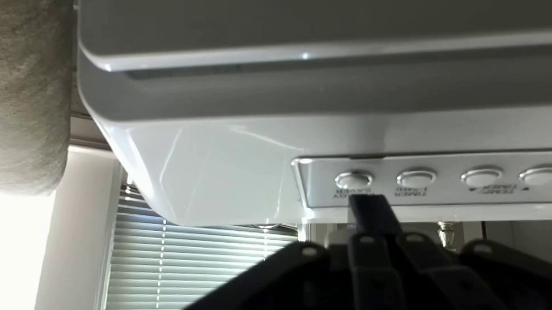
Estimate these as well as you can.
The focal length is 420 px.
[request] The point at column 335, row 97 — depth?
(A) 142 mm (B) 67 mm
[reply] (A) 142 mm
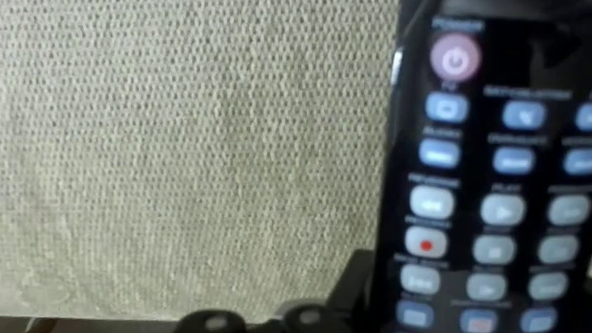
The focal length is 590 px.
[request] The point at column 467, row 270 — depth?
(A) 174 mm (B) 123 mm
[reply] (B) 123 mm
